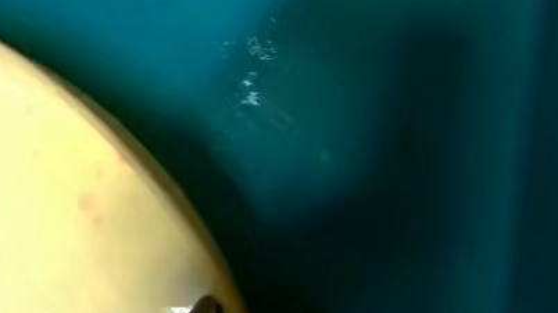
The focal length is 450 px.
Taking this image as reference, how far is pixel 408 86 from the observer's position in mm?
83

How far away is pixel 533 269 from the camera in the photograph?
86 millimetres

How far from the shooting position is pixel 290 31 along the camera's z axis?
0.083 m

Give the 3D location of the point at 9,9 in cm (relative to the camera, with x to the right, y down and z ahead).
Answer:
(-5.7, -3.1, 9.1)

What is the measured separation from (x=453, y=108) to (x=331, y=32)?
2.6 centimetres

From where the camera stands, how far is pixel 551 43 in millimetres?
77

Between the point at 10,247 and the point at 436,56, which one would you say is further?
the point at 10,247

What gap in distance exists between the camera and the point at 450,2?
0.078 meters

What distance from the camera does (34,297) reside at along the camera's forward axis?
0.340 ft

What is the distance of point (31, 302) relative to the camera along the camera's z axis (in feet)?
0.341

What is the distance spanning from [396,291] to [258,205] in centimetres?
3.2

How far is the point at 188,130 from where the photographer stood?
91 millimetres

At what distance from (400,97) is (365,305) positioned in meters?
0.043

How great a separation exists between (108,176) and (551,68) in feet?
0.279

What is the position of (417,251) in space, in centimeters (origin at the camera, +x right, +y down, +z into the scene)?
(2.7, 1.9, 8.9)

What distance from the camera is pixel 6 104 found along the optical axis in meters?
0.093

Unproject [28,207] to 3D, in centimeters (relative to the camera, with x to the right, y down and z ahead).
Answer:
(-5.7, 1.1, 9.8)
